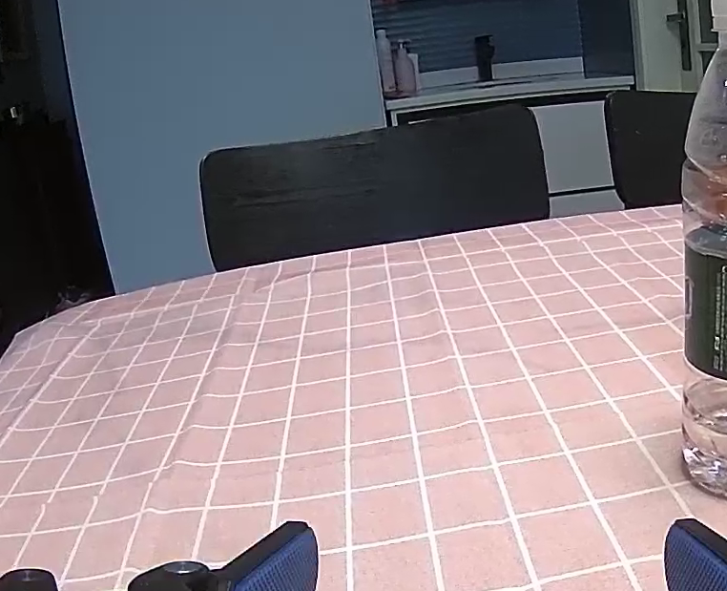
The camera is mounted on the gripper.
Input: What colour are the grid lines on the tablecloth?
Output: White
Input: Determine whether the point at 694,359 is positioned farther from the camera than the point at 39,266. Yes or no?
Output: No.
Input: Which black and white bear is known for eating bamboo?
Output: The giant panda
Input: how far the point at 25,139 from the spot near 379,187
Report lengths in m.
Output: 3.03
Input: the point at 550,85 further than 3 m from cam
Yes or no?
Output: No.
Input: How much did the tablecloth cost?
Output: The photo can't tell us what the tablecloth cost.
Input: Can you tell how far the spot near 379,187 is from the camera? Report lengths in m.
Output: 0.84
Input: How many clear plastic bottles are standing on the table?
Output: There is one clear plastic bottle on the table.
